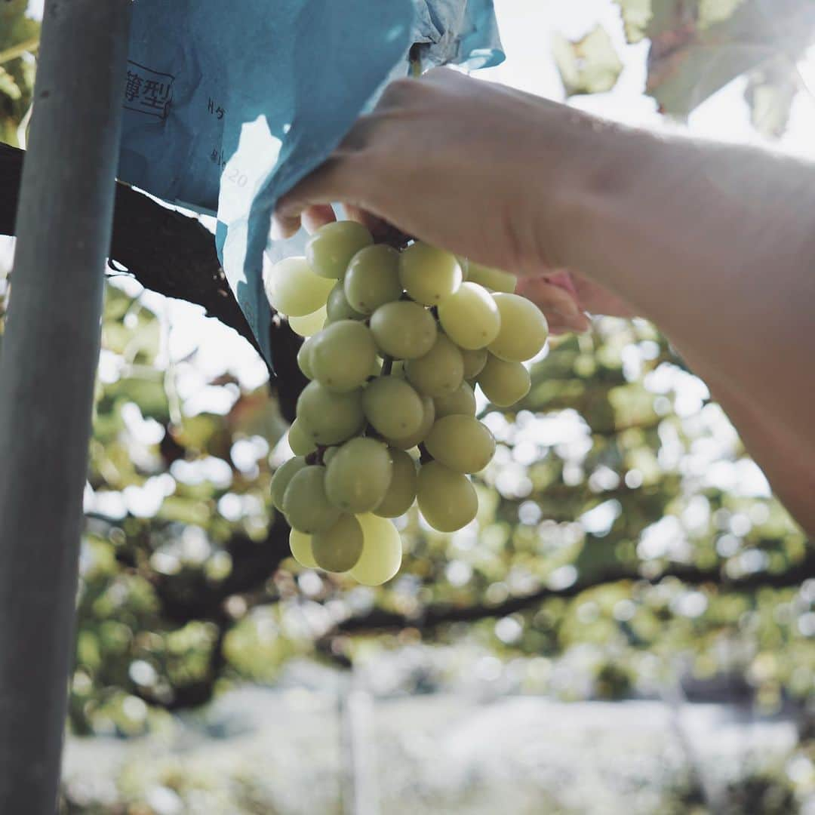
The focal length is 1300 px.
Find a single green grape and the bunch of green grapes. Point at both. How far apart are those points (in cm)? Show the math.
Single green grape: at (358, 475), depth ≈ 52.3 cm
Bunch of green grapes: at (391, 392), depth ≈ 53.8 cm
Difference in the image plane ≈ 3.6 cm
Depth difference = 53.8 - 52.3 = 1.5 cm
Total distance = √(difference in the image plane² + depth difference²) = √(3.6² + 1.5²) = 3.9 cm
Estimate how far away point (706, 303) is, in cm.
45.2
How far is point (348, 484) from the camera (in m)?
0.522
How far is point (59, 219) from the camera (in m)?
0.476
